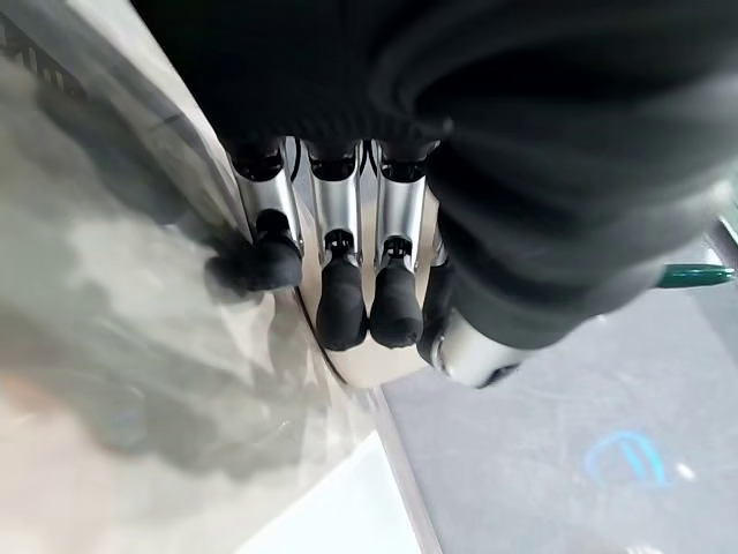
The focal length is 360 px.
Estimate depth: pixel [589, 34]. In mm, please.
37 mm.
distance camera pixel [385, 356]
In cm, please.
18.1 cm.
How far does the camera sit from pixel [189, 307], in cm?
8.3 cm.
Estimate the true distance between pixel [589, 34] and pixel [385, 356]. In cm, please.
15.5 cm.
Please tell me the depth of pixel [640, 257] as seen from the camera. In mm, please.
56 mm.
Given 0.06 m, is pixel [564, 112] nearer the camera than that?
Yes.
